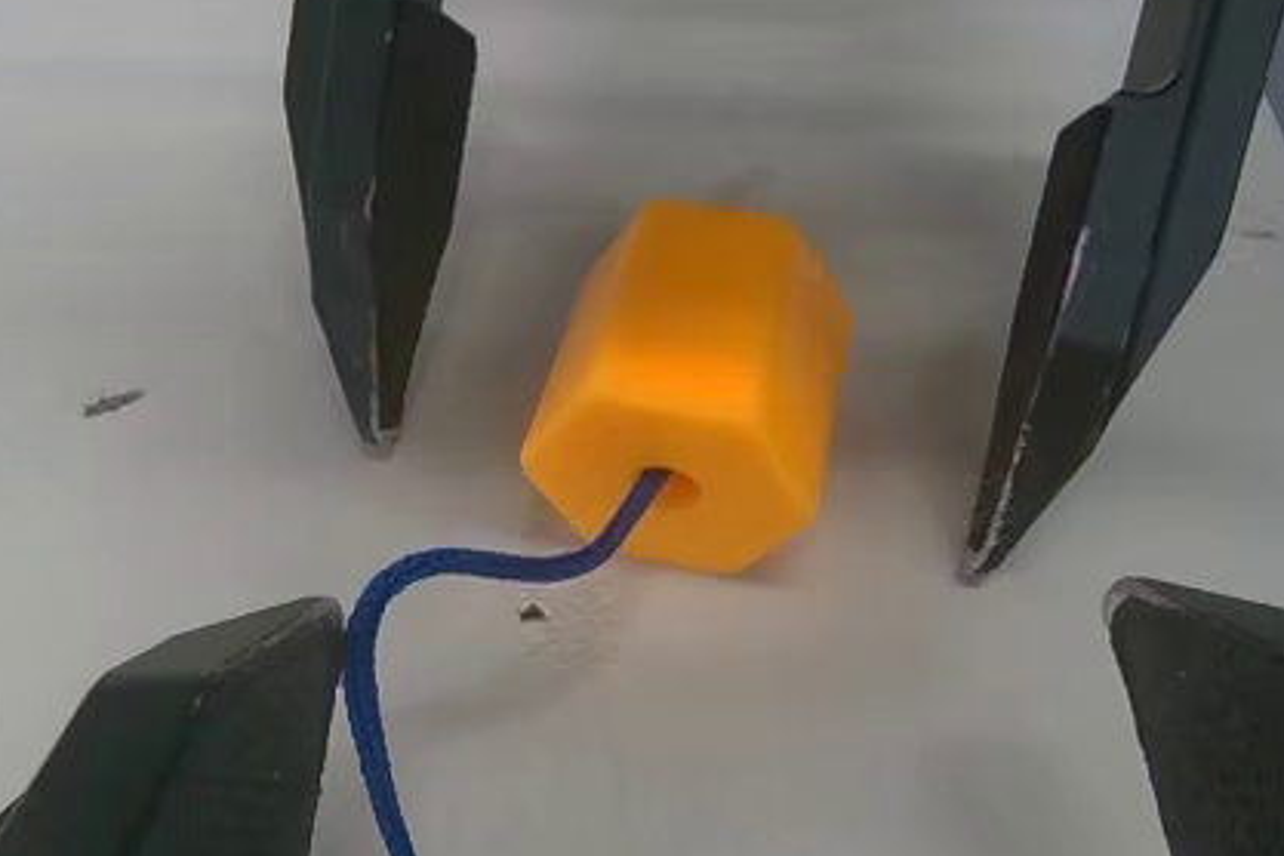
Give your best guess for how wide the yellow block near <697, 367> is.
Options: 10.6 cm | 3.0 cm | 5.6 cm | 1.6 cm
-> 3.0 cm
